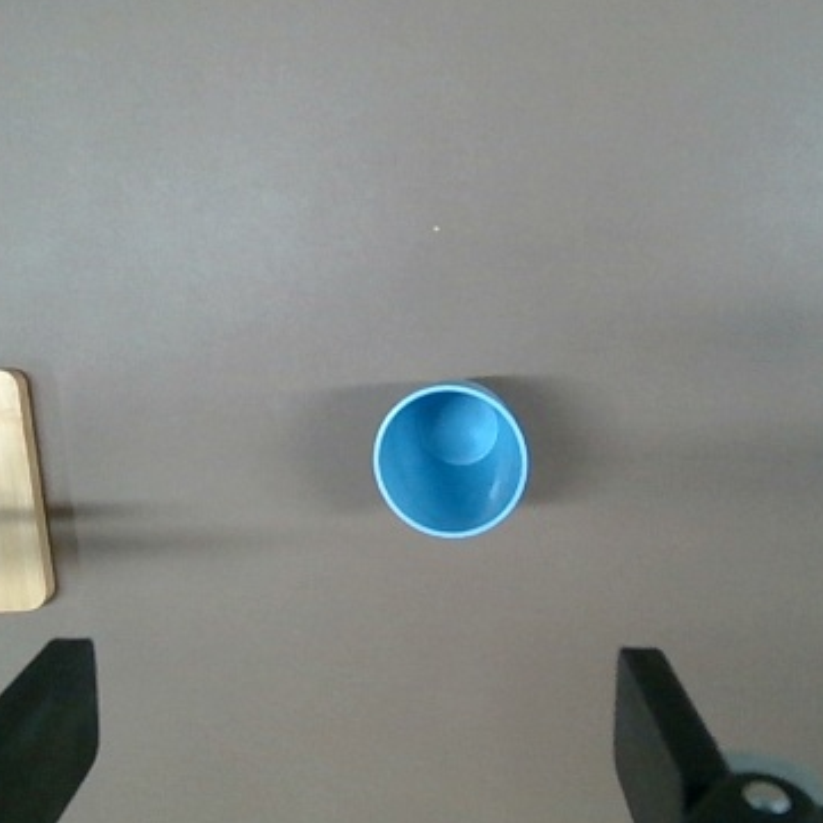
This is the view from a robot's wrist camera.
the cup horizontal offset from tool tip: 3 cm right
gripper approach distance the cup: 39 cm
